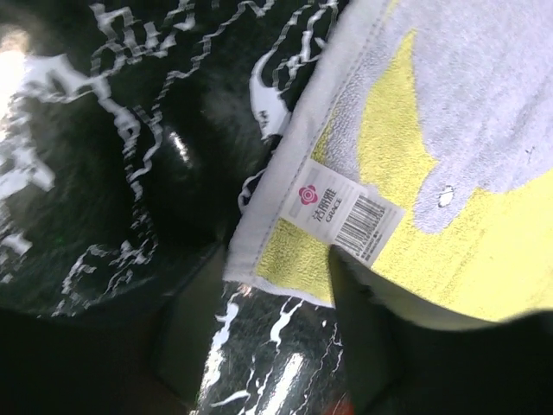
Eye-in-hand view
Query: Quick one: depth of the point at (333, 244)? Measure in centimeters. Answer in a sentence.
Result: The point at (333, 244) lies at roughly 14.7 cm from the camera.
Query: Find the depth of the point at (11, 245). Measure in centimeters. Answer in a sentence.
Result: From the lens, the point at (11, 245) is about 11.6 cm away.
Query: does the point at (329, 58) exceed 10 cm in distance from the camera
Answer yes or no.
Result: Yes.
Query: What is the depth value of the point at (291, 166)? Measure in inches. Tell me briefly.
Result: The point at (291, 166) is at a depth of 5.9 in.
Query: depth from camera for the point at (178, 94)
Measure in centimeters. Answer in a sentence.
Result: The range from the camera to the point at (178, 94) is 12.2 cm.
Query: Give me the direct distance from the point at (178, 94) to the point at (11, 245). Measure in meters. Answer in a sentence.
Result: In the real scene, the point at (178, 94) and the point at (11, 245) are separated by 0.079 m, point to point.
